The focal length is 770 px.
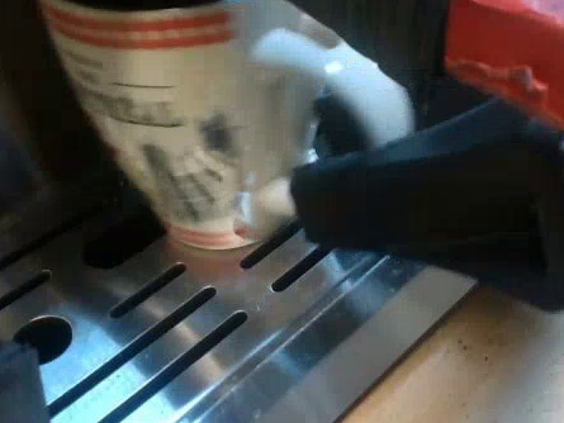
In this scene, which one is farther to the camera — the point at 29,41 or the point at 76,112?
the point at 76,112

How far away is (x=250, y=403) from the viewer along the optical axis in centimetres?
22.1

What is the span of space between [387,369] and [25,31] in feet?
0.545

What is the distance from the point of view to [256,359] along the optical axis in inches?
9.02

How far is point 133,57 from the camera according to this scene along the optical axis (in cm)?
19.2

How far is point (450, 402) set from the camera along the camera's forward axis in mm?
273

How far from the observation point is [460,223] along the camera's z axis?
178 millimetres

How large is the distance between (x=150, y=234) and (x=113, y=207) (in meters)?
0.020

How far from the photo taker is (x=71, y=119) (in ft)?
0.926

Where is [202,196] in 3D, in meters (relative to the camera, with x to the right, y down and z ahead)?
(-0.024, -0.004, 0.236)

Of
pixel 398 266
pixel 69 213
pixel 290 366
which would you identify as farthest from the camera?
pixel 69 213

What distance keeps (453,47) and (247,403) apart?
0.454 ft

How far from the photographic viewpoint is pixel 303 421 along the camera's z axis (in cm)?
23.9

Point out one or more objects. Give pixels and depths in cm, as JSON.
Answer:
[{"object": "mug", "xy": [174, 129], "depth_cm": 21.0}, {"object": "drip tray", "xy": [318, 359], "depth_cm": 23.2}]

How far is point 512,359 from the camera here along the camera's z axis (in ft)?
0.932

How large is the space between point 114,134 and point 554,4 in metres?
0.143

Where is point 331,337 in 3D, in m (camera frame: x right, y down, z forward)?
(0.015, 0.039, 0.236)

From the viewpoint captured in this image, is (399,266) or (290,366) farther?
(399,266)
